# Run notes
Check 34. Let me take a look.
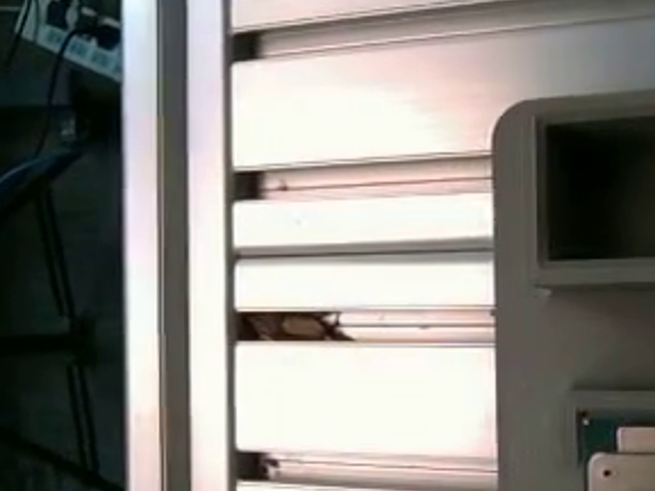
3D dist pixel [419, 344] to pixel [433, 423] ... 21 mm
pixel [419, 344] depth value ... 239 mm
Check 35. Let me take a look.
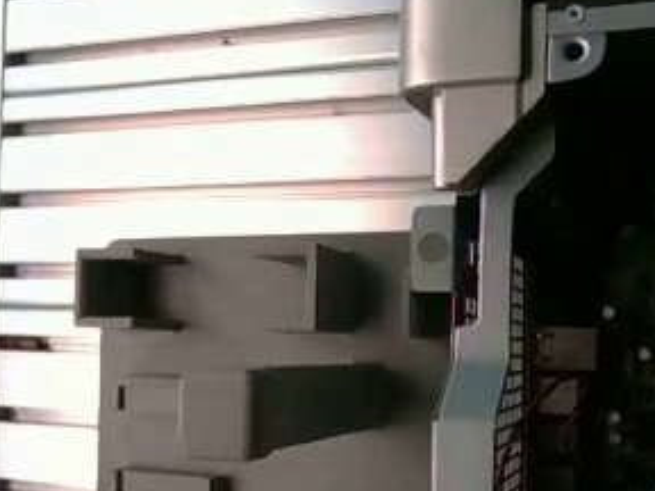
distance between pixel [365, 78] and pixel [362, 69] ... 4 mm
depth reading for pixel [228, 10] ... 412 mm
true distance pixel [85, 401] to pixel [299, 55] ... 192 mm
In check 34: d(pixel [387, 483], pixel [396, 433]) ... 15 mm
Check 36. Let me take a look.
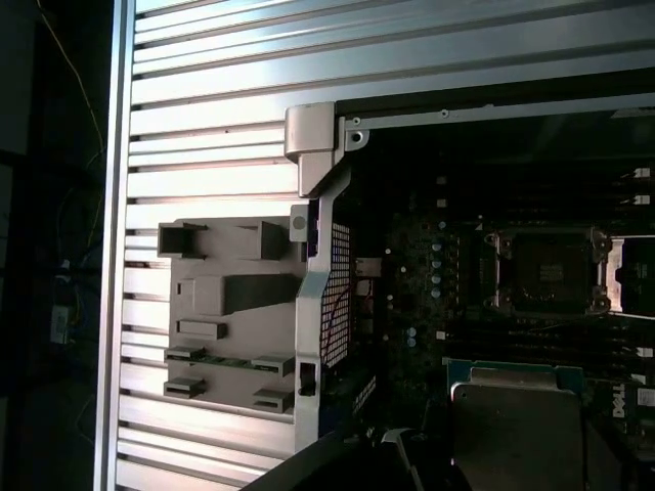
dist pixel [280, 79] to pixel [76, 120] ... 1304 mm
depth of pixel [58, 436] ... 1368 mm
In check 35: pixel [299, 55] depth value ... 402 mm
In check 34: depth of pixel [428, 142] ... 244 mm
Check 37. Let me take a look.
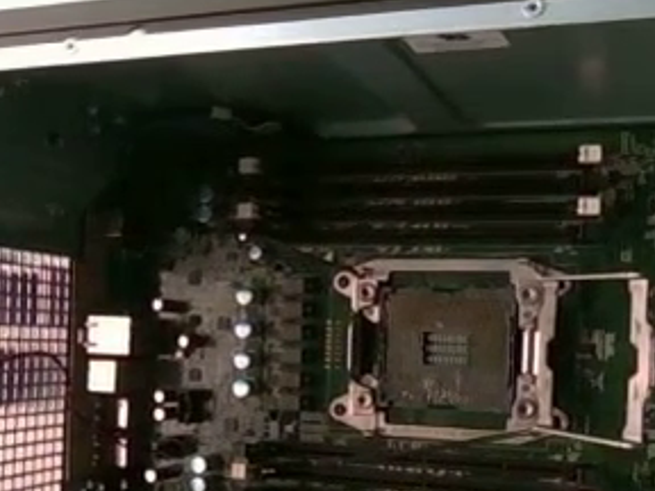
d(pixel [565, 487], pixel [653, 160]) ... 143 mm
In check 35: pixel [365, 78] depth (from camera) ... 391 mm
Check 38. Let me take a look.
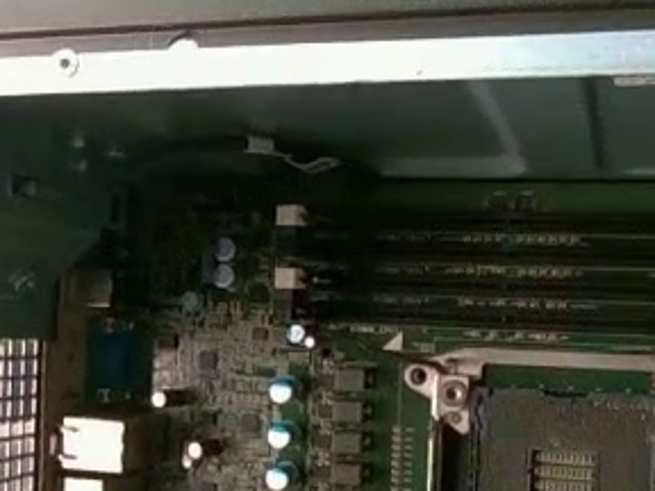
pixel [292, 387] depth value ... 311 mm
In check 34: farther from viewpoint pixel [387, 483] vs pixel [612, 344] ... pixel [387, 483]
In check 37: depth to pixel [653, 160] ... 371 mm
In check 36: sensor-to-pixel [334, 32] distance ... 379 mm
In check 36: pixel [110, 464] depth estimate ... 436 mm
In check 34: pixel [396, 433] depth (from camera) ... 239 mm
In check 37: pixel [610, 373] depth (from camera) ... 369 mm
